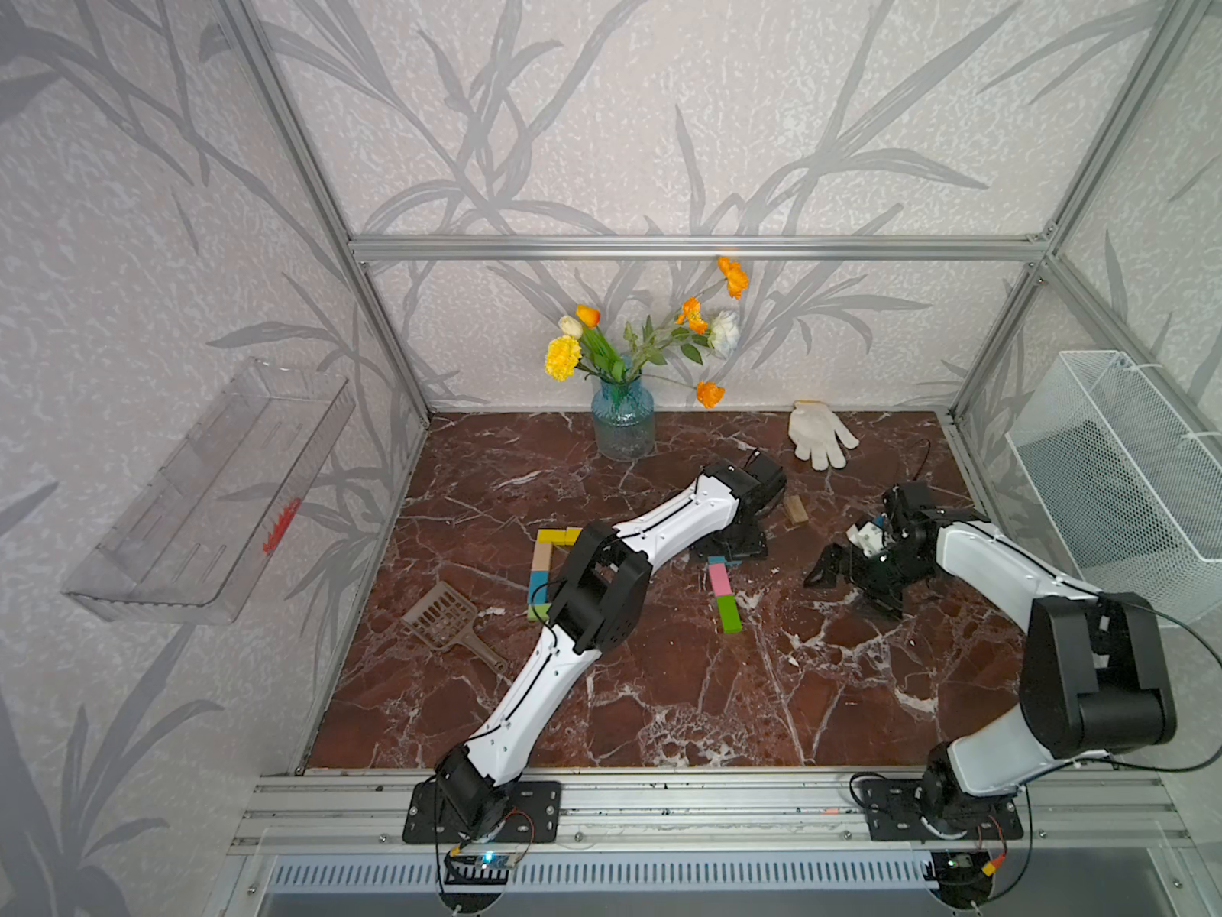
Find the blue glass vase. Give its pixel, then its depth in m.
(625, 406), 1.110 m
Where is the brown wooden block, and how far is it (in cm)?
(796, 513), 105.2 cm
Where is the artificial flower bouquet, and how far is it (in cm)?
(585, 345), 101.7 cm
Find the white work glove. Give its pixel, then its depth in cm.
(816, 435), 118.6 cm
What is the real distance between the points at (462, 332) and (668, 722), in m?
0.814
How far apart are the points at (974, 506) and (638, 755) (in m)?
0.772
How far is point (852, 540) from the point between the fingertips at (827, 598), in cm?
10.0
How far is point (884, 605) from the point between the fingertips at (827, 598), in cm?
10.1
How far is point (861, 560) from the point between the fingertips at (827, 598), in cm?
10.4
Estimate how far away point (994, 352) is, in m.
1.116
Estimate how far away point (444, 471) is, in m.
1.135
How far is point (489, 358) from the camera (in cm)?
116.7
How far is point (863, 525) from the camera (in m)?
0.877
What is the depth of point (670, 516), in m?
0.673
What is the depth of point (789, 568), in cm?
99.6
